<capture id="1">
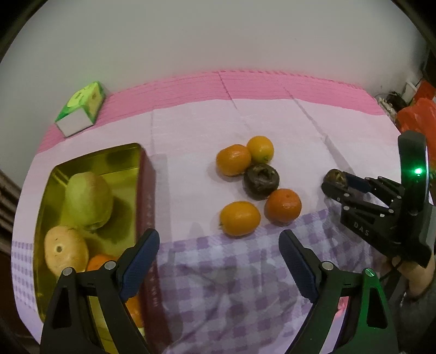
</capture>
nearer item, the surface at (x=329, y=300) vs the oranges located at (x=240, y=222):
The surface at (x=329, y=300).
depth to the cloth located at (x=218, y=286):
145 millimetres.
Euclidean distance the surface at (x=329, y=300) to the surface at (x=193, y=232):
148 millimetres.
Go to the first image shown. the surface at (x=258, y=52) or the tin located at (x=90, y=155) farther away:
The surface at (x=258, y=52).
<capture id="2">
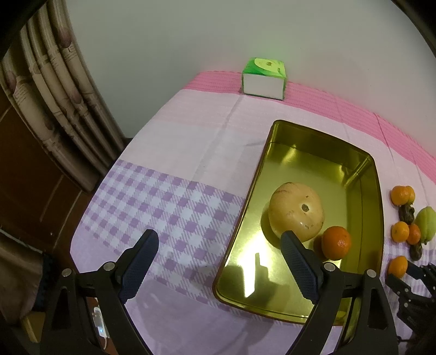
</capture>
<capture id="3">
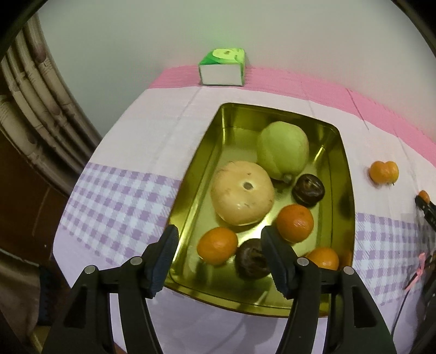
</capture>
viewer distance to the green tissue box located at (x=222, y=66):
293 millimetres.
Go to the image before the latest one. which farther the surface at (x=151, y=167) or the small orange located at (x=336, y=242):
The surface at (x=151, y=167).
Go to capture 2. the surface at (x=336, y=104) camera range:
321 millimetres.
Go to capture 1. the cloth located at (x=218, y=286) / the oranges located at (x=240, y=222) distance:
70 millimetres.
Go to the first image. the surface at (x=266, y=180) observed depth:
181 millimetres.
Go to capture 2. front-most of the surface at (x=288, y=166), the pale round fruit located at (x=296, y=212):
The pale round fruit located at (x=296, y=212).
